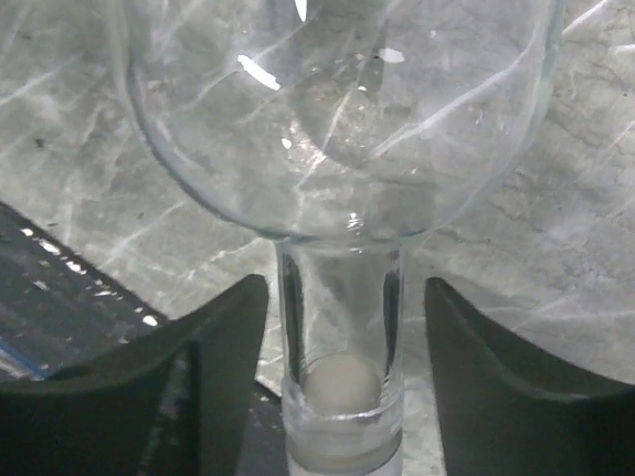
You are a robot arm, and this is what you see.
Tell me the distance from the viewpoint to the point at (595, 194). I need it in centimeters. From where the picture was taken, the point at (595, 194) is about 14.0cm away.
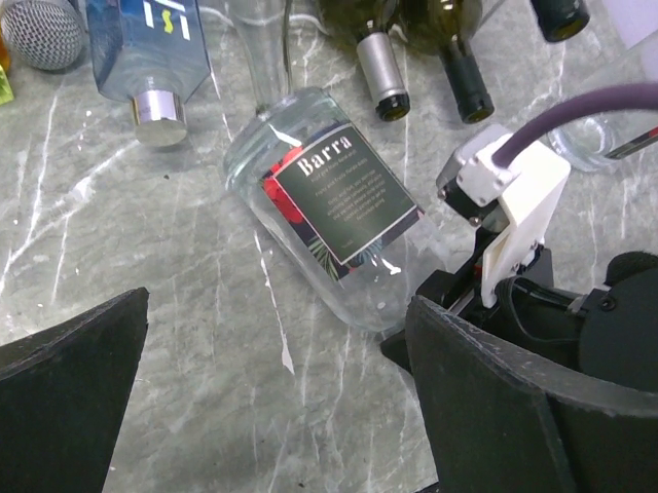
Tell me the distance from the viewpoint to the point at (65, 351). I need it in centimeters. From where the picture was taken, the point at (65, 351) is about 8.9cm away.
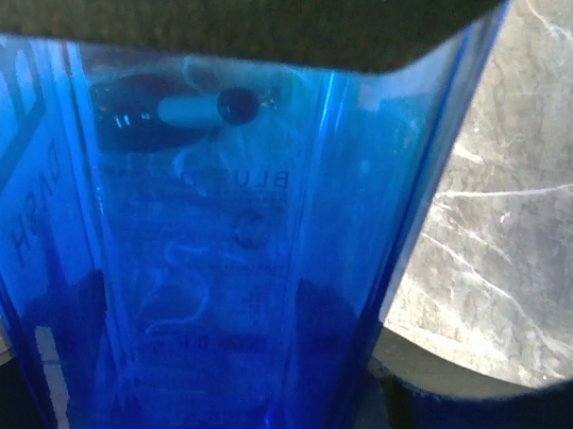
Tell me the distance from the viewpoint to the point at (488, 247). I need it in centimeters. From where the picture was taken, the point at (488, 247) is about 24.2cm away.
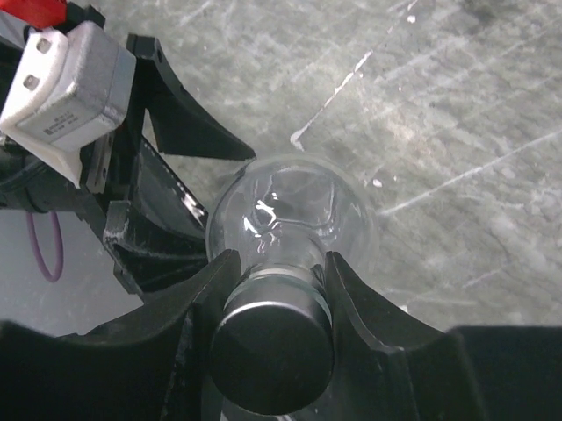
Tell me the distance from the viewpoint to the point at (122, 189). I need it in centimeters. From where the picture was taken, the point at (122, 189) is about 23.6cm away.
